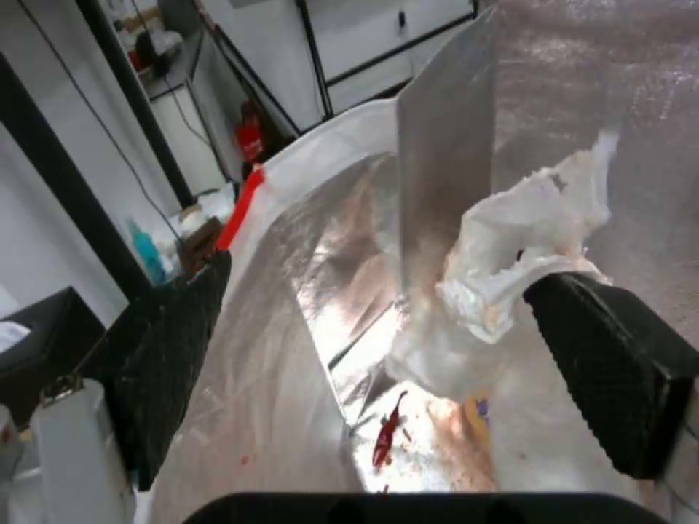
What's the range from the camera to pixel (43, 175)? (in inches) Number only. 25.7
depth of pixel (638, 394)
(in inches) Number only. 3.0
Depth check: is pixel (183, 247) in front of pixel (463, 54) from the camera's point of view? (Y/N) N
